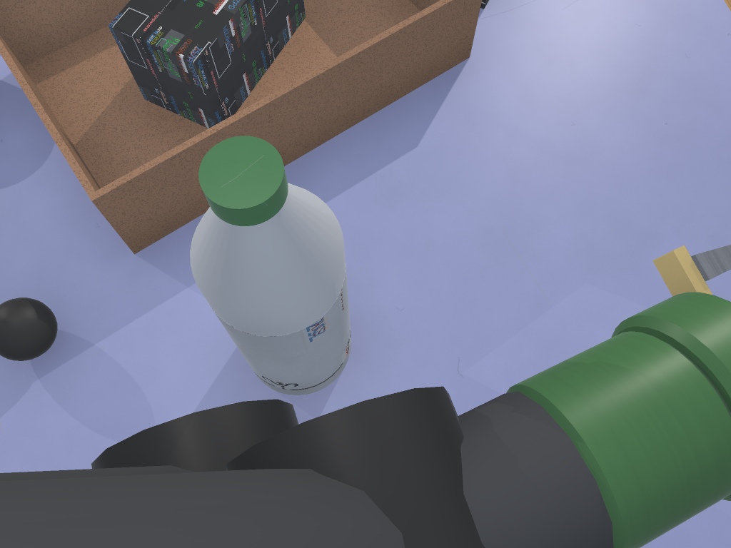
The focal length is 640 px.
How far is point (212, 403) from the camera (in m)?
0.402
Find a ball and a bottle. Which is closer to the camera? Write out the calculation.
Ball: at (26, 329), depth ≈ 38.3 cm
Bottle: at (272, 267), depth ≈ 25.1 cm
Compare the depths: 25.1 < 38.3
Closer: bottle
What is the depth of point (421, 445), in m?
0.200
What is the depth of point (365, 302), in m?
0.428
